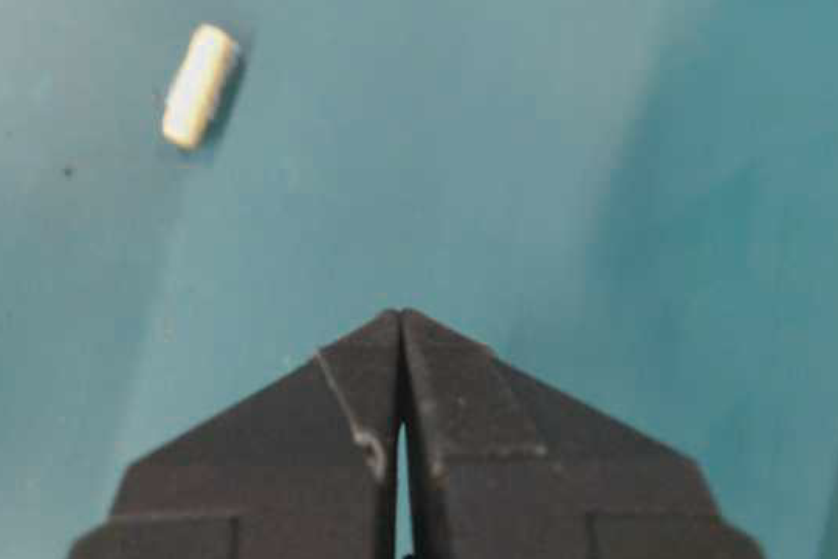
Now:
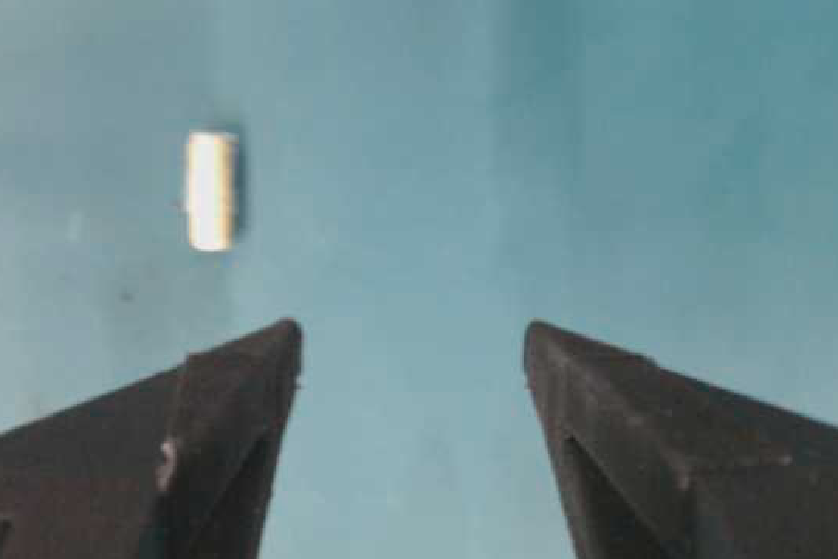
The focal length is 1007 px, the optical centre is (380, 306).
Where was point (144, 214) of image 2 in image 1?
[119, 94]
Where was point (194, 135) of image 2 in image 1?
[197, 32]
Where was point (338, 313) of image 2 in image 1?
[286, 251]
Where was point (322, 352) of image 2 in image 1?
[257, 288]
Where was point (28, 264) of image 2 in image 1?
out of view
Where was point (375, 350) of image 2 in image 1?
[314, 302]
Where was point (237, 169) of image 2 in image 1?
[229, 78]
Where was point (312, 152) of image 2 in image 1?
[310, 82]
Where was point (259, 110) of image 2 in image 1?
[270, 28]
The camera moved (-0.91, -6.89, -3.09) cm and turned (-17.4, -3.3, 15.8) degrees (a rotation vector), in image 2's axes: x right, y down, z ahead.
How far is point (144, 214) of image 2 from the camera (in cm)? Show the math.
Match in image 1: (119, 94)
Lens distortion: small
Without the rotation = (119, 94) rotated by (17.4, 3.3, -15.8) degrees = (59, -165)
Shift in y = -165 − 214 = -379 px
Pixels from centre = -165 − 306 = -471 px
Depth = (focal length × move down − pixels from centre × move ahead) ÷ shift = (1007 × (-6.89) − (-471) × (-3.09)) ÷ (-379) = (-6938.23 − 1455.39) ÷ (-379) = -8393.62 ÷ (-379) = 22.1 cm
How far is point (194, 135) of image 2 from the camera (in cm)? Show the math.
Match in image 1: (197, 32)
Lens distortion: small
Without the rotation = (197, 32) rotated by (17.4, 3.3, -15.8) degrees = (115, -264)
Shift in y = -264 − 135 = -399 px
Pixels from centre = -264 − 306 = -570 px
Depth = (focal length × move down − pixels from centre × move ahead) ÷ shift = (1007 × (-6.89) − (-570) × (-3.09)) ÷ (-399) = (-6938.23 − 1761.3) ÷ (-399) = -8699.53 ÷ (-399) = 21.8 cm
